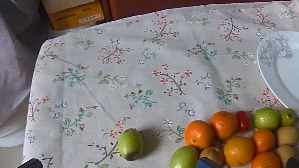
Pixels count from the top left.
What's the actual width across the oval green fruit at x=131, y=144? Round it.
Roughly 3 cm.

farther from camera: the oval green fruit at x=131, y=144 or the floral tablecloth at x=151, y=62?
The floral tablecloth.

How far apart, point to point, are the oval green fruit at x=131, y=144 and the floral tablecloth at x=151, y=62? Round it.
Roughly 15 cm.

